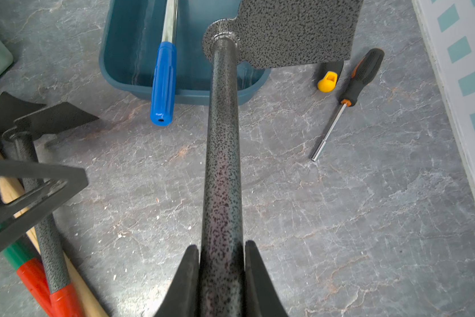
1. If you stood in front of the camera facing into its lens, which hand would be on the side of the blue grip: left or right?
Right.
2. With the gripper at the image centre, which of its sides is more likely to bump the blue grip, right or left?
Left.
